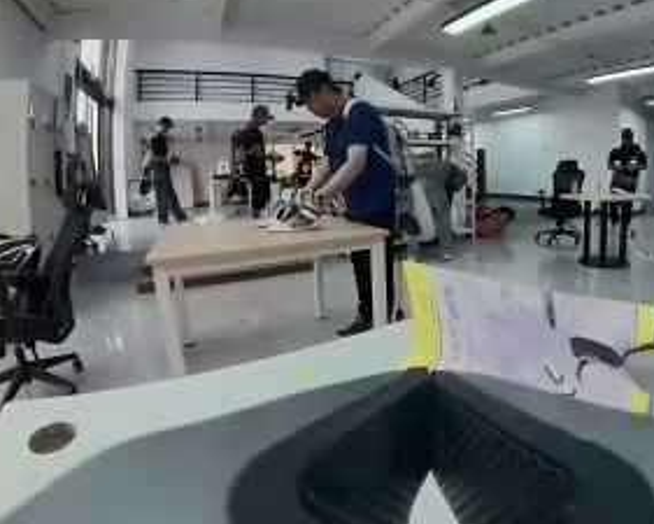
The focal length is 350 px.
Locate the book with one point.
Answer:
(522,338)

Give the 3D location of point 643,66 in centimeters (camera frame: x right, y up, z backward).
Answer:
(437.7, 269.9, -314.7)

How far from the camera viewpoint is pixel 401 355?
501 millimetres

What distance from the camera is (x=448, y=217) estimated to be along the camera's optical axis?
3.839 metres

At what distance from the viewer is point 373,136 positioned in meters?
1.812

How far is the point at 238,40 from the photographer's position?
3.726 meters

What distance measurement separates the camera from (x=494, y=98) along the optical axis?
4835 millimetres

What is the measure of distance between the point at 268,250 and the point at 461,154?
160.68 inches

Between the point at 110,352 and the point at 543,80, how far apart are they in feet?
20.199

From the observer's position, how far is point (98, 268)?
377.7 centimetres

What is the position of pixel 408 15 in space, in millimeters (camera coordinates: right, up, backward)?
(777, 2700, -3195)

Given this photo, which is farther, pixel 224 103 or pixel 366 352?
pixel 224 103

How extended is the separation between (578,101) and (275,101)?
4.953 meters

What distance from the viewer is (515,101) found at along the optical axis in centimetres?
469.5

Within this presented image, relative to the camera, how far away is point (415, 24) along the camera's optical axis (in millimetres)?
3289

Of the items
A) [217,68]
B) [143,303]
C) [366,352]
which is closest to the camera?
[366,352]

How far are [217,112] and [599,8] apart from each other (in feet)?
18.358

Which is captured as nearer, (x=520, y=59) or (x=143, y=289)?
(x=143, y=289)
